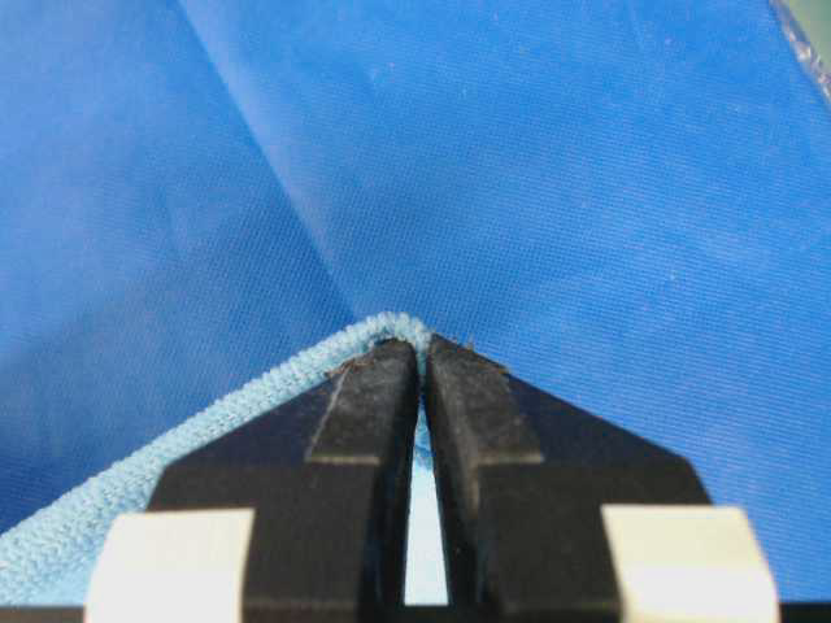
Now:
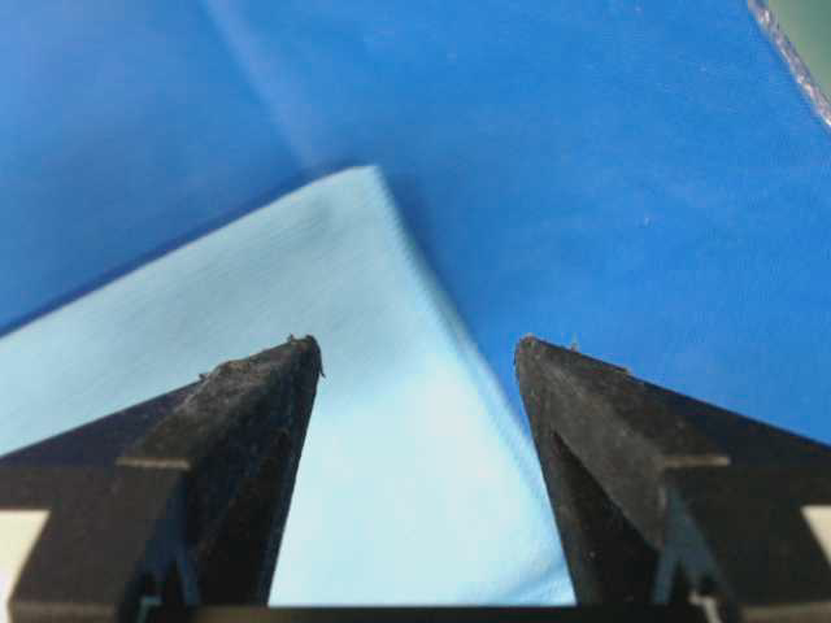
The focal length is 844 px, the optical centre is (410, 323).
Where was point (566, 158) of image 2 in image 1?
[585, 207]
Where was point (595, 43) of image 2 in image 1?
[619, 78]
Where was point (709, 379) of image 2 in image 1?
[738, 455]
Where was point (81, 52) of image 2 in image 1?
[50, 81]
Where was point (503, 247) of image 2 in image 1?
[514, 305]
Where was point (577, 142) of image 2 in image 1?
[597, 188]
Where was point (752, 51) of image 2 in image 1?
[791, 89]
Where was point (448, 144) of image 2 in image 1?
[455, 189]
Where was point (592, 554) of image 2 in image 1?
on the gripper
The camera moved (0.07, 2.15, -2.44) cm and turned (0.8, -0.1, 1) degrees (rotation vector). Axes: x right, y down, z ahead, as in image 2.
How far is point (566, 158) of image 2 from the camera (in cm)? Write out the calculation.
Same point in image 1: (585, 207)
Lens distortion: small
Without the rotation = (585, 207) rotated by (-0.8, 0.1, -1) degrees = (584, 216)
Disparity in y = 216 - 158 = 58 px
Pixels from centre = 216 - 323 = -107 px
Depth = (focal length * move down - pixels from centre * move ahead) / disparity = (844 * 2.15 - (-107) * (-2.44)) / 58 = (1814.6 - 261.08) / 58 = 1553.52 / 58 = 26.8 cm
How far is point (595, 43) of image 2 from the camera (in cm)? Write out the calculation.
Same point in image 1: (619, 78)
Lens distortion: small
Without the rotation = (619, 78) rotated by (-0.8, 0.1, -1) degrees = (616, 87)
Disparity in y = 87 - 43 = 44 px
Pixels from centre = 87 - 323 = -236 px
Depth = (focal length * move down - pixels from centre * move ahead) / disparity = (844 * 2.15 - (-236) * (-2.44)) / 44 = (1814.6 - 575.84) / 44 = 1238.76 / 44 = 28.2 cm
